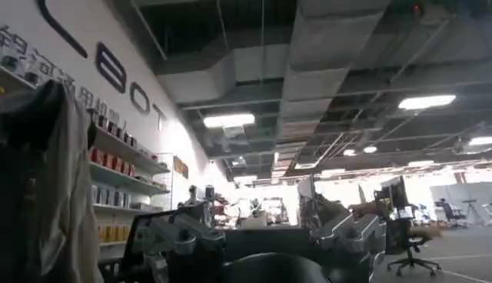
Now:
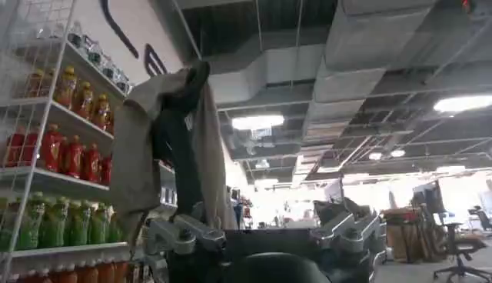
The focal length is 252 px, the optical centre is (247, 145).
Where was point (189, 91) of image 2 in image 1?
moved
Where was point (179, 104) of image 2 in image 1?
moved
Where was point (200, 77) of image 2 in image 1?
moved
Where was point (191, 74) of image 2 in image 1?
moved
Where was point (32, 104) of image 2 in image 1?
out of view
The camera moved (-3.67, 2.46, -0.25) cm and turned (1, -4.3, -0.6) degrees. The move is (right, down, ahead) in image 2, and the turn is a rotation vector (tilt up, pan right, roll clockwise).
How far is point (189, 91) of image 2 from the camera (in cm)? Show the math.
In image 1: it moved, so can't triangulate
Depth ≈ 48.5 cm
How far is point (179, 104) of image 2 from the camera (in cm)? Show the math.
In image 1: it moved, so can't triangulate
Depth ≈ 48.4 cm
